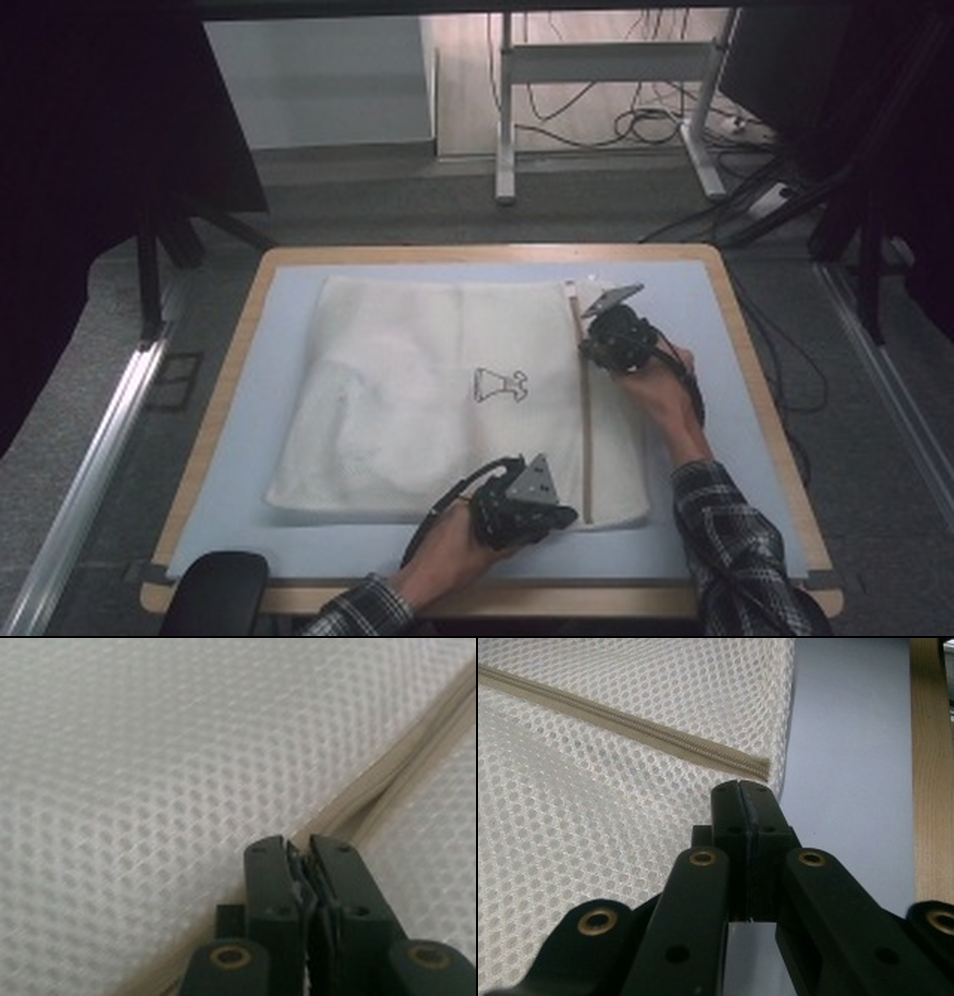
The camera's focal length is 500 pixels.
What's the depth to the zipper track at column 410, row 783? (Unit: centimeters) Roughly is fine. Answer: About 13 cm
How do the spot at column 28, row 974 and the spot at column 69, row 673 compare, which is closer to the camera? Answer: The spot at column 28, row 974
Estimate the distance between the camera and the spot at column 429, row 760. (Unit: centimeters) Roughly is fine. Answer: About 13 cm
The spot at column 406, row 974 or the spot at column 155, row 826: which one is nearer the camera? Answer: The spot at column 406, row 974
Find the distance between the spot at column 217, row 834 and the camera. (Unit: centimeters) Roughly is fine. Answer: About 10 cm
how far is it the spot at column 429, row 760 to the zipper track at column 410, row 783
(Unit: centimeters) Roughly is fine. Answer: About 1 cm
